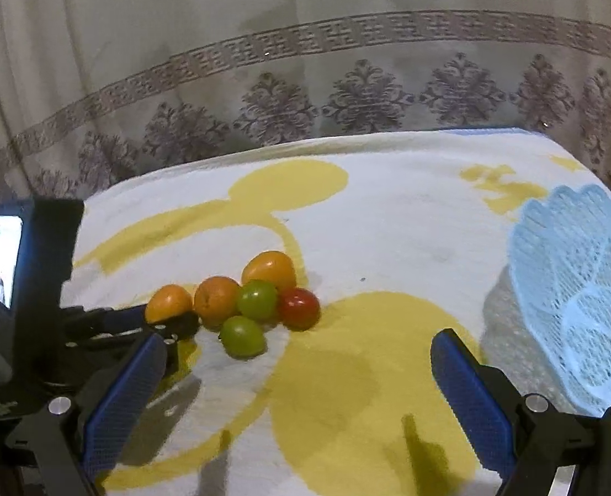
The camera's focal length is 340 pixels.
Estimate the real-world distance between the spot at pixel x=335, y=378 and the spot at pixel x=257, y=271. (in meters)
0.100 m.
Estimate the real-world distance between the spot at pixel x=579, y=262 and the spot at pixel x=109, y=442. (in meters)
0.289 m.
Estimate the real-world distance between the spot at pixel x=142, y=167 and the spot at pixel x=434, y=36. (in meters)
0.569 m.
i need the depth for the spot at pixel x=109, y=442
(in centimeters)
6.8 cm.
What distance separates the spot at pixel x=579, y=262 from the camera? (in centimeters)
19.4 cm.
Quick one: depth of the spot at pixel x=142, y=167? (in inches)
23.4 in.
